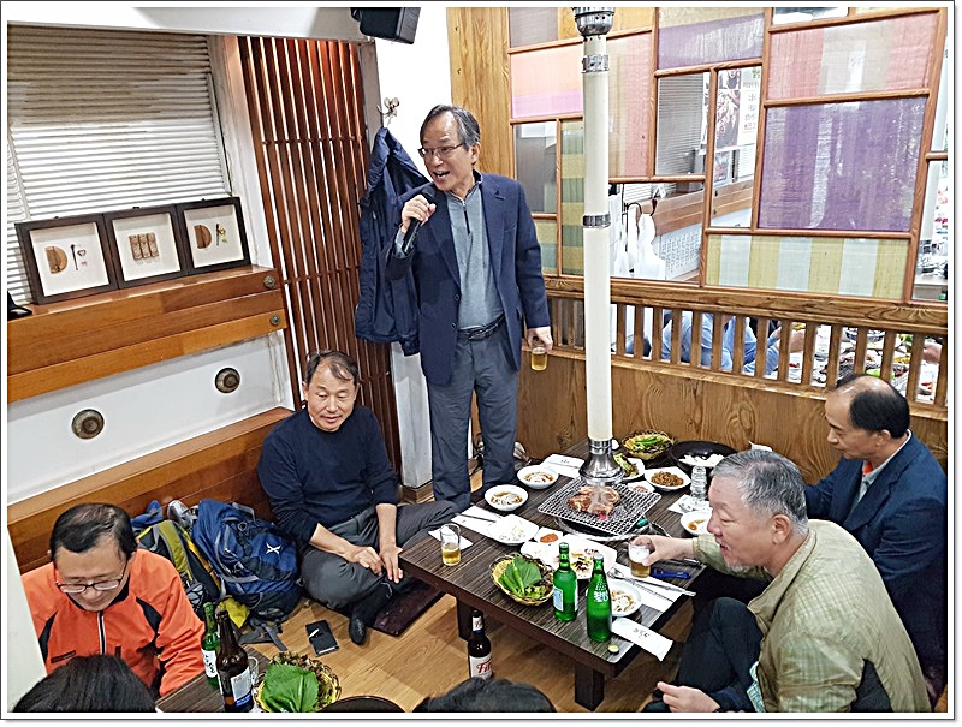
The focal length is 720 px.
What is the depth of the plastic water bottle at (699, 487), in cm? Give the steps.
Opposite edges: (699, 465), (697, 509)
Actual size ≈ 14.7 cm
Size in the image = √((699 − 697)² + (509 − 465)²) = 44 px
Depth = focal length × actual size ÷ size in the image = 720 × 14.7 ÷ 44 = 240.5 cm
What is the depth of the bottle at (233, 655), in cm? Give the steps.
Opposite edges: (224, 610), (240, 712)
Actual size ≈ 23.2 cm
Size in the image = √((240 − 224)² + (712 − 610)²) = 103 px
Depth = focal length × actual size ÷ size in the image = 720 × 23.2 ÷ 103 = 162.2 cm
